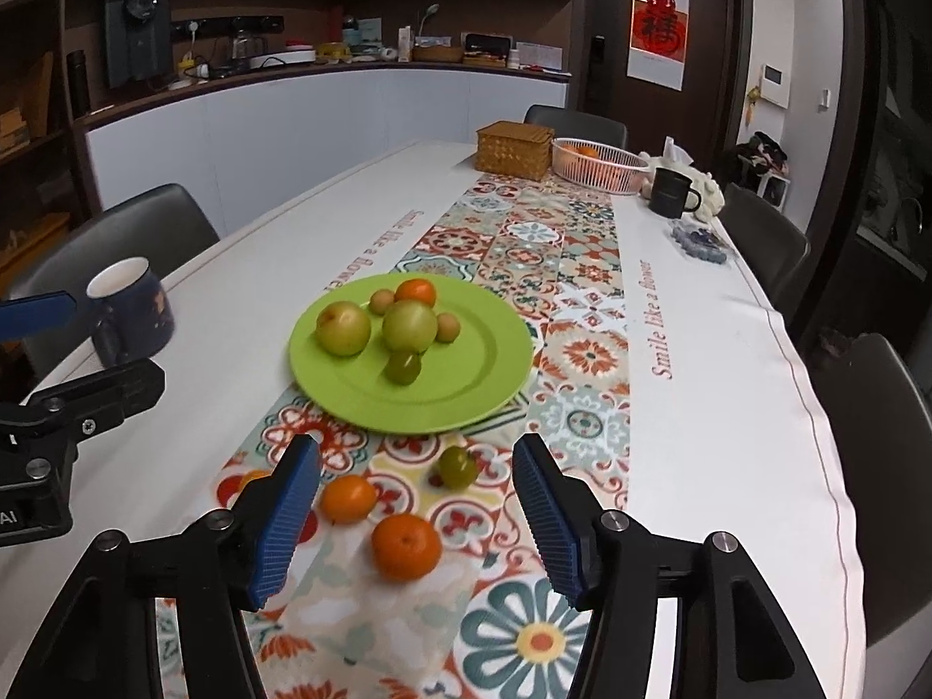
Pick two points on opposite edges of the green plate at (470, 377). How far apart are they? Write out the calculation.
Real size ≈ 21.5 cm
Edge pixels: (289, 354), (532, 354)
Size in pixels = 532 - 289 = 243 px
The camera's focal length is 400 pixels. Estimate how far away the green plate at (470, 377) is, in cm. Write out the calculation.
Depth = focal length × real size / size in pixels = 400 × 21.5 / 243 = 35.4 cm
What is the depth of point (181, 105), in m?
0.841
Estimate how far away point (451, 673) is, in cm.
16.5
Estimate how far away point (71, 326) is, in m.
0.388
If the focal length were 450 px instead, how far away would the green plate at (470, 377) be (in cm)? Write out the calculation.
Depth = focal length × real size / size in pixels = 450 × 21.5 / 243 = 39.8 cm
